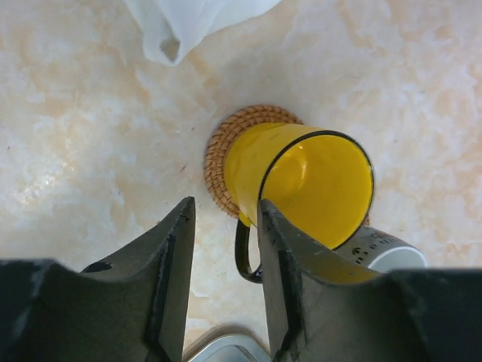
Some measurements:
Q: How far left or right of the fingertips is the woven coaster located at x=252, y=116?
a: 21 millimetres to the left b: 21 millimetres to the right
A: b
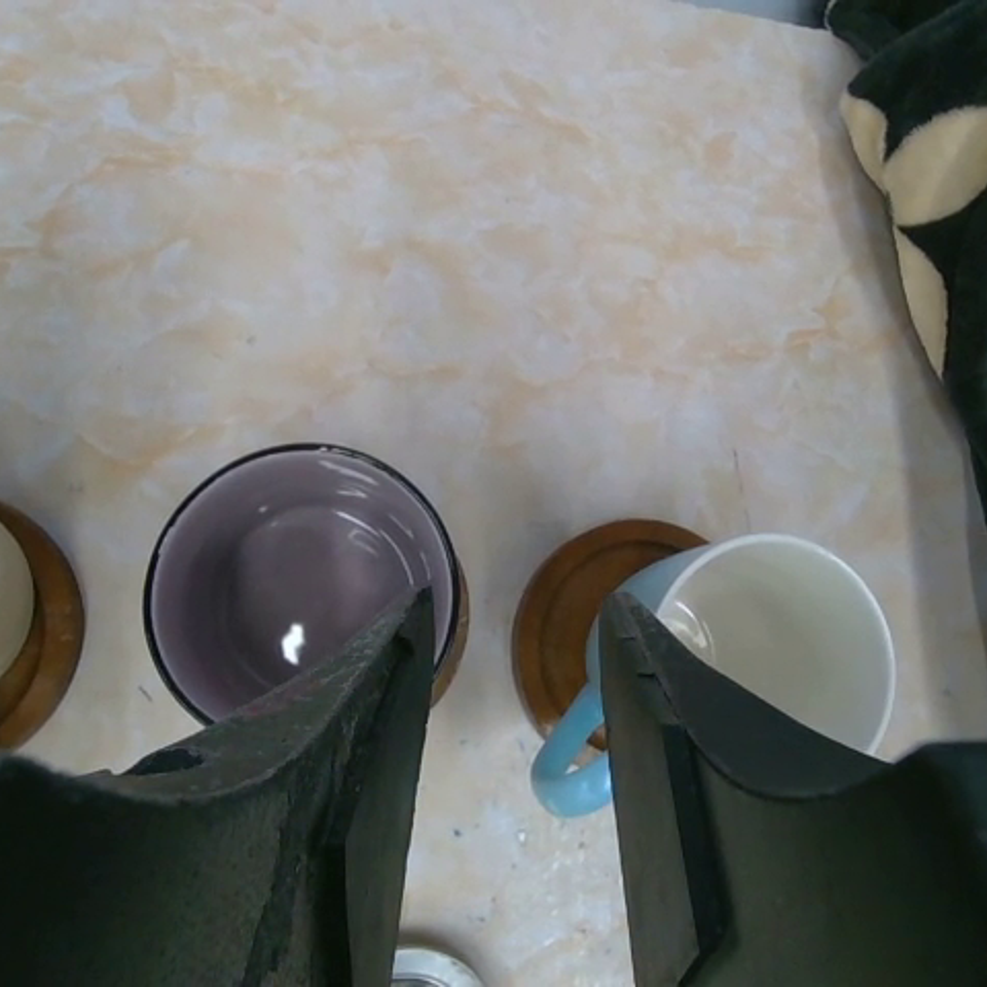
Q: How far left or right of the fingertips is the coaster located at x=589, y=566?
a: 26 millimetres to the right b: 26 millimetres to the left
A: a
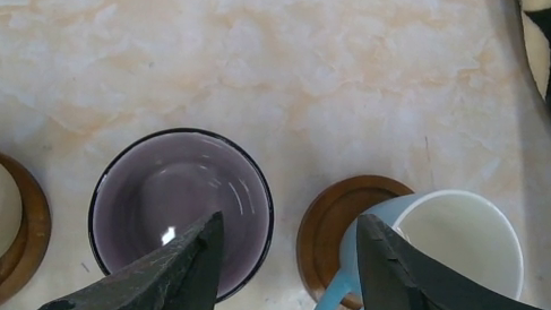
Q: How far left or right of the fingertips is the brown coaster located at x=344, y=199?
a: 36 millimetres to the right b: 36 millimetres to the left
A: a
